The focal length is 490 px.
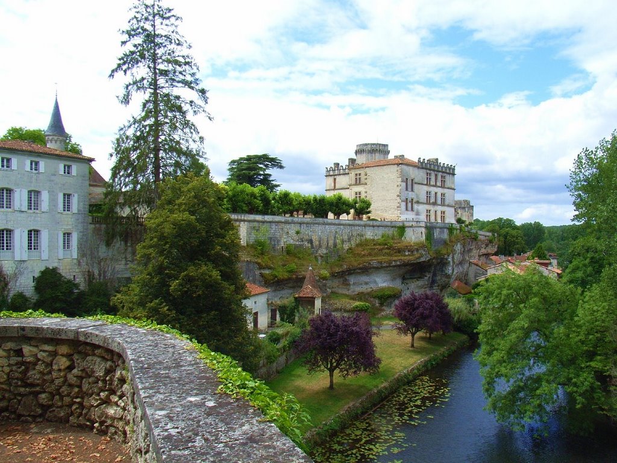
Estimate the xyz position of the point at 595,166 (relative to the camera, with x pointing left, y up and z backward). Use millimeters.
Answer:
(-14339, 3272, -24578)

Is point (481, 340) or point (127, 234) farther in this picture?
point (127, 234)

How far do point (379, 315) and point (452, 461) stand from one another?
21916 mm

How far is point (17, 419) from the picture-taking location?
5.94 metres

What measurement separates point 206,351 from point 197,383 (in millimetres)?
1262

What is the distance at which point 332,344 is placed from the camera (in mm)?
20812

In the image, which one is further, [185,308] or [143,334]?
[185,308]

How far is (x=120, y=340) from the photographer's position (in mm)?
5719

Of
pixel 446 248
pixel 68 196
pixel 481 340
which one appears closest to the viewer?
pixel 481 340

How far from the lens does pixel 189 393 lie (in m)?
4.23

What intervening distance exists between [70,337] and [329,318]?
1644 cm

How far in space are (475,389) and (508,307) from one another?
648cm

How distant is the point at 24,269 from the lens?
23766 millimetres

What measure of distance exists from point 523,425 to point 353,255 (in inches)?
887

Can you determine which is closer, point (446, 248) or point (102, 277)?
point (102, 277)

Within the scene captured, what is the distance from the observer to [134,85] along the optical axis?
25.2 meters

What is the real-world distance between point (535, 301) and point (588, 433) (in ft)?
17.5

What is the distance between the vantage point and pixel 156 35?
2538 cm

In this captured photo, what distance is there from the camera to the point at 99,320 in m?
7.30

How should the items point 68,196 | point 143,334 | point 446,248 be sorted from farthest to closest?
point 446,248 → point 68,196 → point 143,334

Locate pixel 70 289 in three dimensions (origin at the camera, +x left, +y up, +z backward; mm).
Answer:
(11866, -2903, -24516)

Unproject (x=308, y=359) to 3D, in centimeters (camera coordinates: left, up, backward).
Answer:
(-1, -562, -2155)

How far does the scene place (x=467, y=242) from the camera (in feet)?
166
